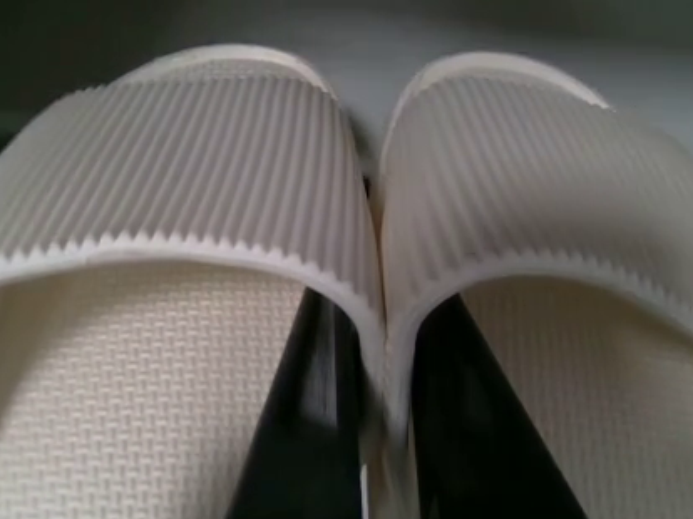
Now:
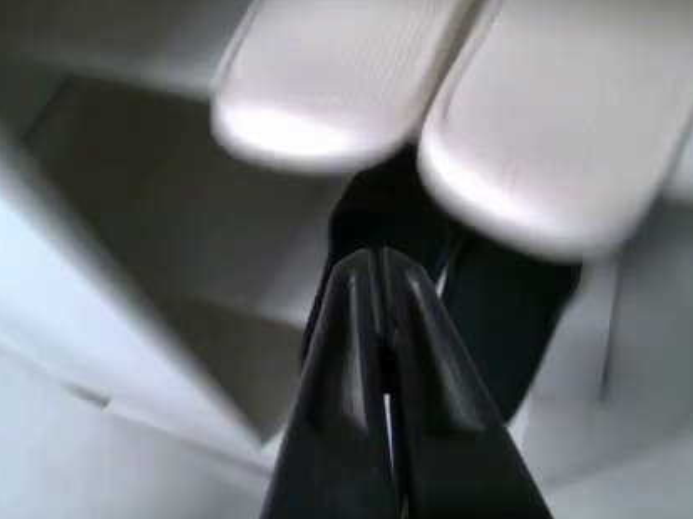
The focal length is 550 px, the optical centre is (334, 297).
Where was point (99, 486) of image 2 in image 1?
out of view
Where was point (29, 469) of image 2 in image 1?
out of view
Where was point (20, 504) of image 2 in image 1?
out of view
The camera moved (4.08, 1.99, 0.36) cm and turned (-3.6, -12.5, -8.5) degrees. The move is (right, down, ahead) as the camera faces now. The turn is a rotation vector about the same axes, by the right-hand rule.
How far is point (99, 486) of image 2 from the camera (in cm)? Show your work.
In image 1: out of view, so can't triangulate
Depth: about 72.4 cm
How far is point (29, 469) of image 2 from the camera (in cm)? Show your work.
In image 1: out of view, so can't triangulate
Depth: about 75.0 cm
